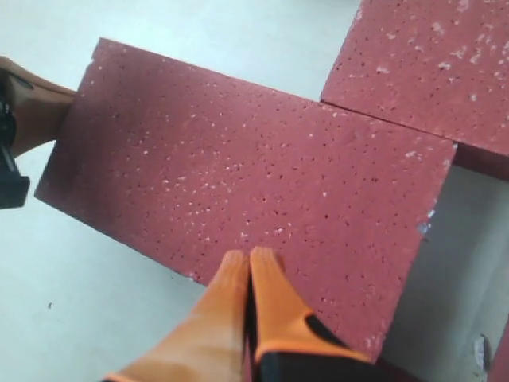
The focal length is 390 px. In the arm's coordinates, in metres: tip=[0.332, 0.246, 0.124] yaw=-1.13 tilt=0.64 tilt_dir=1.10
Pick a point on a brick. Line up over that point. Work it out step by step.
Brick: at (192, 163)
Where the gripper would land: (316, 261)
Error right in the image ≈ -0.071 m
Error up in the image ≈ 0.051 m
Image right, in the arm's axes = (cos(yaw), sin(yaw)) = (cos(-1.13), sin(-1.13)) = (0.427, -0.904)
Image up, in the arm's axes = (-sin(yaw), cos(yaw)) = (0.904, 0.427)
Move = error right × image right + error up × image up = -0.071 × (0.427, -0.904) + 0.051 × (0.904, 0.427) = (0.016, 0.086) m
Goal = tip + move = (0.332, 0.246) + (0.016, 0.086) = (0.348, 0.332) m
Distance to move = √(0.016² + 0.086²) = 0.087 m
Lined up before moving (within 0.02 m)? 0.087 ≥ 0.02, so no
